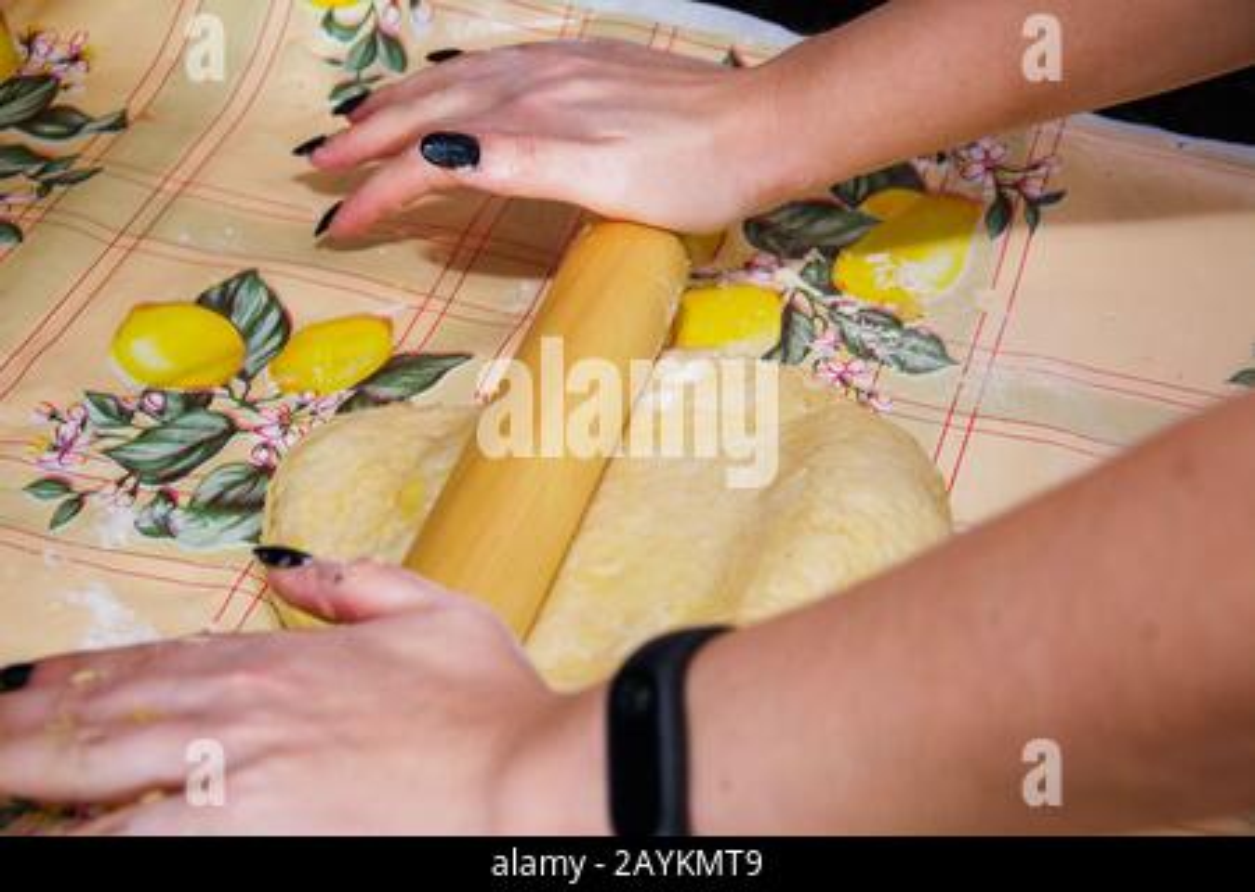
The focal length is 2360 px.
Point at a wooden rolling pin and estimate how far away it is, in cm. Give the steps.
Pixel: (553, 494)
Edge pixels: (472, 595), (648, 227)
Apparent span = √((648 - 472)² + (595 - 227)²) = 408 px
True span ≈ 14.4 cm
Distance from the camera = focal length × true span / apparent span = 2360 × 14.4 / 408 = 83.3 cm
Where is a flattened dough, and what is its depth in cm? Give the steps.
Pixel: (645, 517)
Edge pixels: (266, 517), (946, 522)
Apparent span = √((946 - 266)² + (522 - 517)²) = 680 px
True span ≈ 24.7 cm
Distance from the camera = focal length × true span / apparent span = 2360 × 24.7 / 680 = 85.7 cm
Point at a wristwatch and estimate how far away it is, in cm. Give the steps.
Pixel: (651, 737)
Edge pixels: (640, 834), (665, 636)
Apparent span = √((665 - 640)² + (834 - 636)²) = 200 px
True span ≈ 5.8 cm
Distance from the camera = focal length × true span / apparent span = 2360 × 5.8 / 200 = 68.4 cm
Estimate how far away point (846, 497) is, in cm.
84.5
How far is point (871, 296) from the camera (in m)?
1.02
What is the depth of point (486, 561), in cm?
80.6
